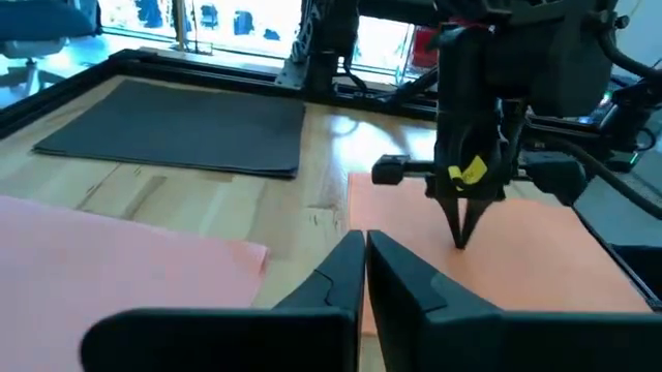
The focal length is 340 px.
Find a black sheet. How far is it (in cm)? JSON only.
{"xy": [157, 124], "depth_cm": 47.3}
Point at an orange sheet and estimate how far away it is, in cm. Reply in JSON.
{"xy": [534, 264], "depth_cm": 36.5}
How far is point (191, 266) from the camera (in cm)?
29.3
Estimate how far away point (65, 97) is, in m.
0.48
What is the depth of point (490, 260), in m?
0.36
